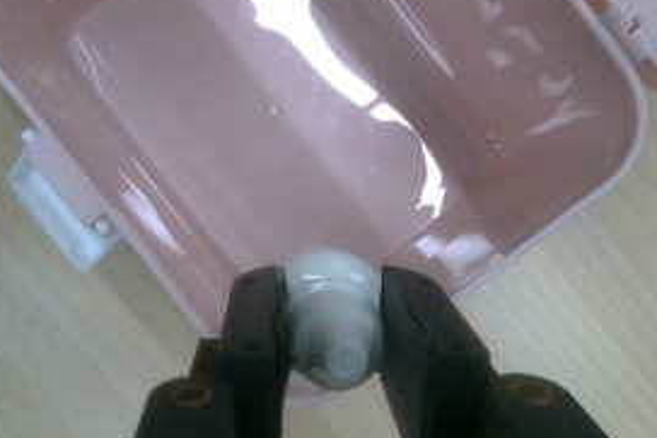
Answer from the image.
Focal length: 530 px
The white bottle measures 16 mm across.
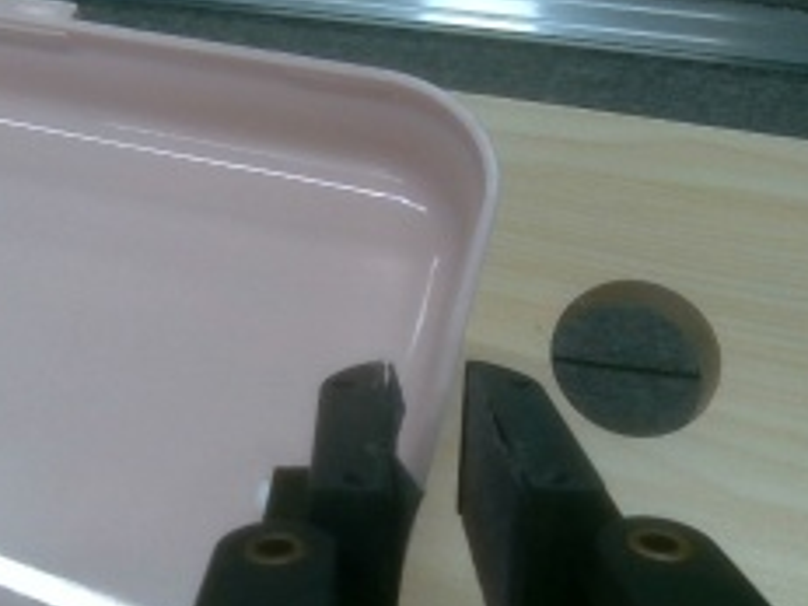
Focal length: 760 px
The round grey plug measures 49 mm across.
